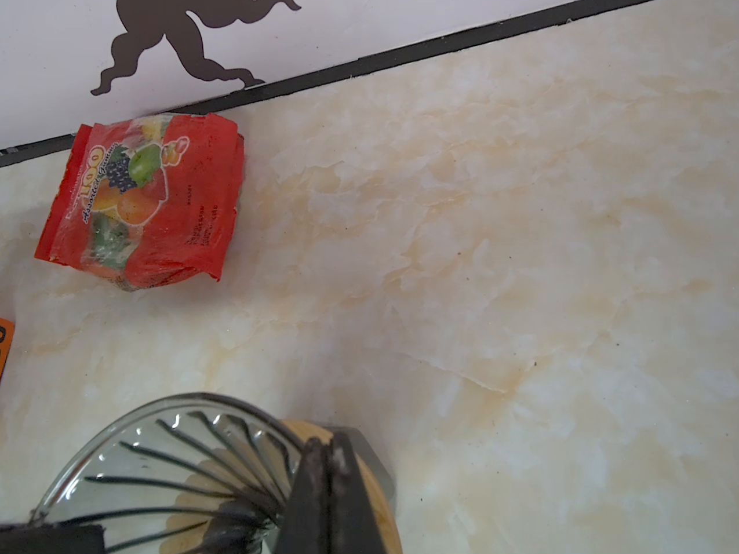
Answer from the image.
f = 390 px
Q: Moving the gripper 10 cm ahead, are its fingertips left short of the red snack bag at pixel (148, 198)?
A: yes
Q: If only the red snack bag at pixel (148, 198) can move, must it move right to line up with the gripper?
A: yes
